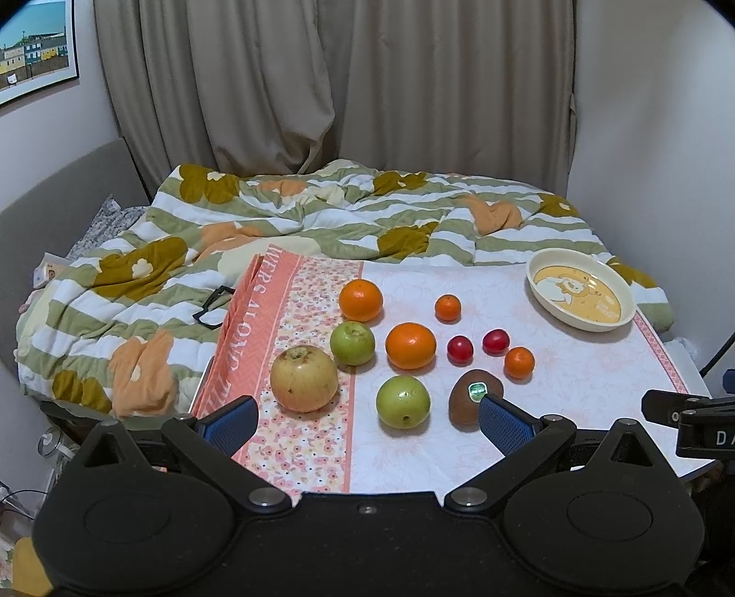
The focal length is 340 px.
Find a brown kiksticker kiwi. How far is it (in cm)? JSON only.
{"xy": [465, 397], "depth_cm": 32.9}
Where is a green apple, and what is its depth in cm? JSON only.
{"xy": [402, 402], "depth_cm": 32.0}
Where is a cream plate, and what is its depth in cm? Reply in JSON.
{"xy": [578, 289], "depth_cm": 49.5}
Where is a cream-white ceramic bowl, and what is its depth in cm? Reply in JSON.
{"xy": [545, 257], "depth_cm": 53.2}
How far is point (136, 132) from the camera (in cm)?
118.0
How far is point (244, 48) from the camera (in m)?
1.004
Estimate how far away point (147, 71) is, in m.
0.999
